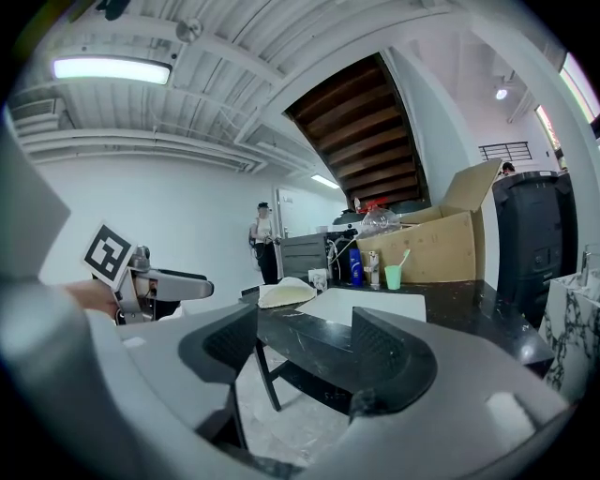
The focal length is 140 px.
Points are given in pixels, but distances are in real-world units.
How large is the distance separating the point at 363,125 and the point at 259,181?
82.89 inches

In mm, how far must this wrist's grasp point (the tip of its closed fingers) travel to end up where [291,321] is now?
362

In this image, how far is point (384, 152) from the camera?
1620 mm

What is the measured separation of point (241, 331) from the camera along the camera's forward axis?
0.07m

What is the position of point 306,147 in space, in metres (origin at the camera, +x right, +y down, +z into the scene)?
(0.069, -1.501, 2.139)

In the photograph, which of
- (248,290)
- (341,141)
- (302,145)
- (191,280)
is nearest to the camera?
(191,280)

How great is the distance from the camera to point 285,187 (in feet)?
10.47

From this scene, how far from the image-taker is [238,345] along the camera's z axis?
65 millimetres

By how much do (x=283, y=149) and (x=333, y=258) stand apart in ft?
6.71

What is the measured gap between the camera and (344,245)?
1175 millimetres

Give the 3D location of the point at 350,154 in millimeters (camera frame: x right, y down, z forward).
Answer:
(674, -1164, 1761)

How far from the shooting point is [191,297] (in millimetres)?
160

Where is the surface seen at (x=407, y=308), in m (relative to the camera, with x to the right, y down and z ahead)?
(0.340, 0.232, 0.366)

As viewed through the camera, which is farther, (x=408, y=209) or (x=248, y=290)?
(x=248, y=290)

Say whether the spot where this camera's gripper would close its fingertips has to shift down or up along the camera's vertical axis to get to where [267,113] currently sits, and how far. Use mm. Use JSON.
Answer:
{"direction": "up", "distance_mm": 1515}

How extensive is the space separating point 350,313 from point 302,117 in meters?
2.11

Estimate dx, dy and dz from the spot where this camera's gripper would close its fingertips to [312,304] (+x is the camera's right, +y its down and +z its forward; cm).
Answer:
(4.9, 20.9, 41.6)

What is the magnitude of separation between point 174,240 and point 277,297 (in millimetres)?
1997

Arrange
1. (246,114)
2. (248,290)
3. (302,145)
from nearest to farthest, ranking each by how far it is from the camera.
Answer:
(246,114) < (302,145) < (248,290)

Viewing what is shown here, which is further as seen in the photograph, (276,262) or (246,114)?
(276,262)

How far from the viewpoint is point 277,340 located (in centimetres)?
41.2

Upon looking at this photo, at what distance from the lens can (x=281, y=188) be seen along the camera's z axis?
3115 mm

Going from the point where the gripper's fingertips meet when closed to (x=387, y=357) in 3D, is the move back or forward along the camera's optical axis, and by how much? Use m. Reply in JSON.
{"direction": "back", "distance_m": 0.056}

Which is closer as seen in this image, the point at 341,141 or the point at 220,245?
the point at 341,141

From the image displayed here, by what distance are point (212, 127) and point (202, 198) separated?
3.575 feet

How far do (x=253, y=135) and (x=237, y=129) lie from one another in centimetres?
26.3

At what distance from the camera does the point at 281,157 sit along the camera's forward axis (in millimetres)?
2313
